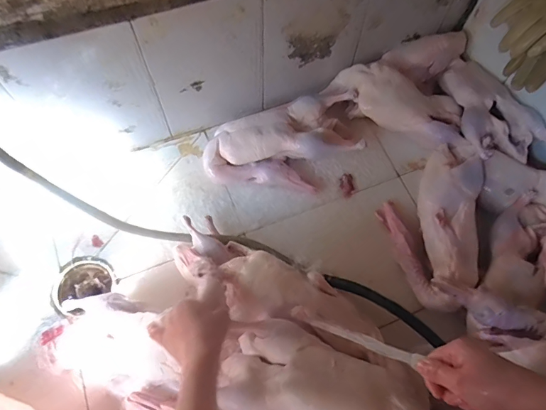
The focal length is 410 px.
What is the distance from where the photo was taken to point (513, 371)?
351 millimetres

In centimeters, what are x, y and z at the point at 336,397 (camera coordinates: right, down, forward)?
(7.4, 22.2, 46.2)

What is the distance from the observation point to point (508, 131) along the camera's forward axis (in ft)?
2.44

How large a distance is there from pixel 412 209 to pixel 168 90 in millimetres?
496

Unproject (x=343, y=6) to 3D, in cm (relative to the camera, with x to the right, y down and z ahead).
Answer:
(12.2, -34.2, 70.7)

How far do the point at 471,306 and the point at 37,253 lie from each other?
2.451 ft

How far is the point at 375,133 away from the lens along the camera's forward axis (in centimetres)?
84.1

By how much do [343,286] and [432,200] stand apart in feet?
0.73

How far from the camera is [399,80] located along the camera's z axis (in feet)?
2.55

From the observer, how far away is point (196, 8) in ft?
1.98

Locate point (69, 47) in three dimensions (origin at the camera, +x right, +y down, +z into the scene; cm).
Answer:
(-28.5, -22.0, 58.1)

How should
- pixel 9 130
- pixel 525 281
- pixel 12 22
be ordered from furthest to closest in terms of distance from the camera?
pixel 9 130, pixel 525 281, pixel 12 22

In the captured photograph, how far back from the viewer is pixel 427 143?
782mm

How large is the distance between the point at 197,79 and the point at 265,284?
0.38 metres

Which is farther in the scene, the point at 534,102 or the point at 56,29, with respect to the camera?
the point at 534,102

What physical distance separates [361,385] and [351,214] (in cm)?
36.7

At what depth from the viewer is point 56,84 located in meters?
0.62

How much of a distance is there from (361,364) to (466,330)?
23.3cm

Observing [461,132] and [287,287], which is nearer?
[287,287]

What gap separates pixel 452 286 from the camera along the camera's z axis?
62.1cm

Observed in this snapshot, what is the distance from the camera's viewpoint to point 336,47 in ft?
2.57

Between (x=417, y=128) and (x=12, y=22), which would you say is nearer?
(x=12, y=22)

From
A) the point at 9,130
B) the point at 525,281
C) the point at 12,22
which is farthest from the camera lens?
the point at 9,130
